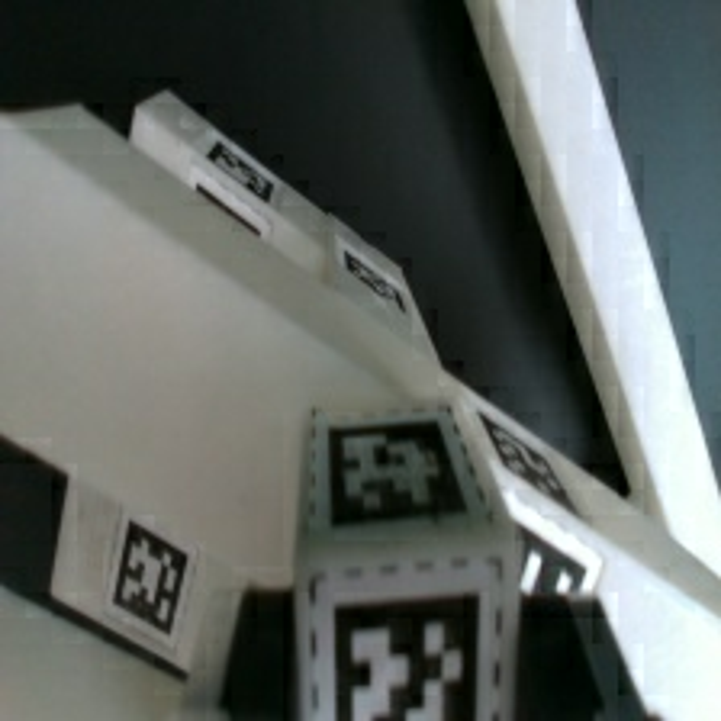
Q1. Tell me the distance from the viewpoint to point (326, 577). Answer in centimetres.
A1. 6.5cm

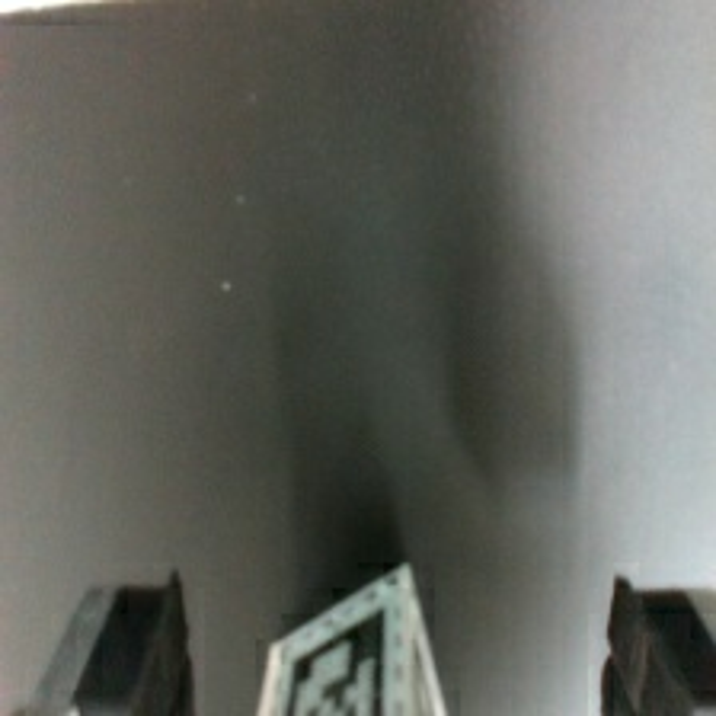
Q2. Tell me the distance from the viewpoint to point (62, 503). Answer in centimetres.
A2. 10.3cm

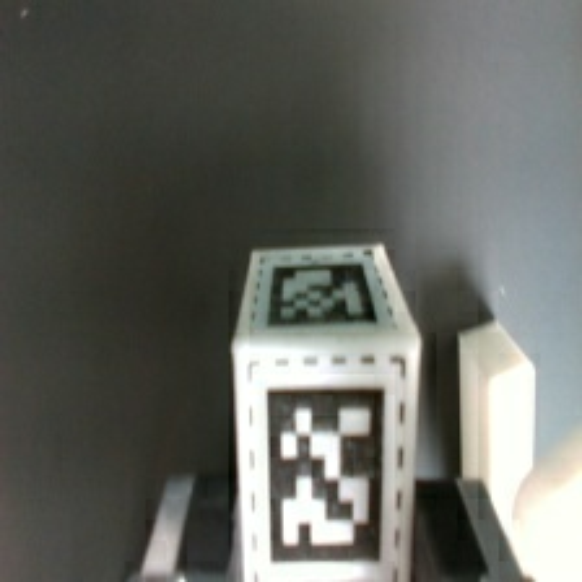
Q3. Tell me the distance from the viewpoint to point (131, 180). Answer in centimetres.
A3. 17.8cm

